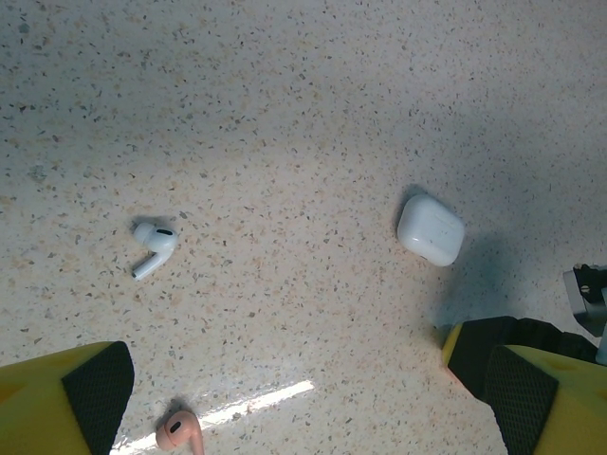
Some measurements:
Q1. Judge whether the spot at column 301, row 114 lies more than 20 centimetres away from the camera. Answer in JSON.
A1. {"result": true}

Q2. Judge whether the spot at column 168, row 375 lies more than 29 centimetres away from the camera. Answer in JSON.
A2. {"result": false}

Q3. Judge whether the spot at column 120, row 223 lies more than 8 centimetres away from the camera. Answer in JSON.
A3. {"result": true}

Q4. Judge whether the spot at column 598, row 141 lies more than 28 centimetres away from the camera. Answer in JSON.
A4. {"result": true}

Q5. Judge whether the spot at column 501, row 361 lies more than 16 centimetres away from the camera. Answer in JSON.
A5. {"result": false}

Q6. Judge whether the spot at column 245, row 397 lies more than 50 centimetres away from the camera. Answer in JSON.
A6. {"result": false}

